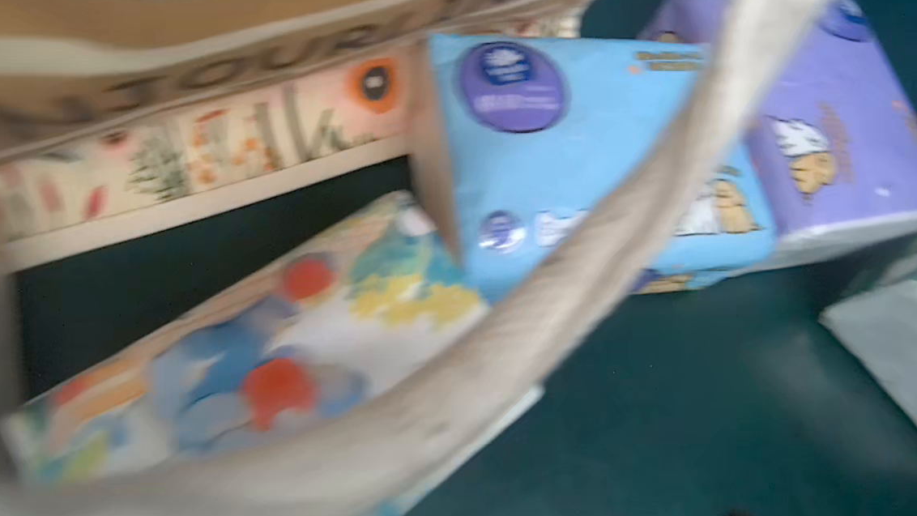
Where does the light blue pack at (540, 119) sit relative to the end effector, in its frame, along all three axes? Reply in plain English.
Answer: Reaching the light blue pack at (540, 119) means the fingers travel 37 mm right, 18 mm up and 135 mm forward.
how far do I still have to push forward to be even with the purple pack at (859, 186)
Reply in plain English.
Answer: To be level with the purple pack at (859, 186), the gripper must still advance 145 mm.
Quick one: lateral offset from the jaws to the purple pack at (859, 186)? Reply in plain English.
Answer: The left-right offset of the purple pack at (859, 186) with respect to the end effector is 177 mm right.
